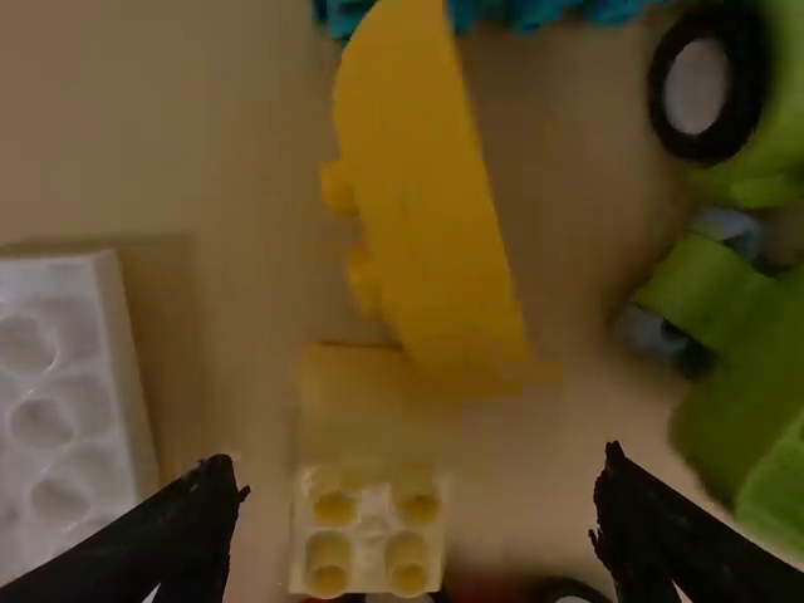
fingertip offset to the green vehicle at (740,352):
right 6.5 cm, up 2.2 cm and forward 1.3 cm
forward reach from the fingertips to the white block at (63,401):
1.1 cm
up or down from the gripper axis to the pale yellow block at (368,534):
down
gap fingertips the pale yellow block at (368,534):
2.4 cm
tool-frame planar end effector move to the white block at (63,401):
left 7.2 cm and up 1.1 cm
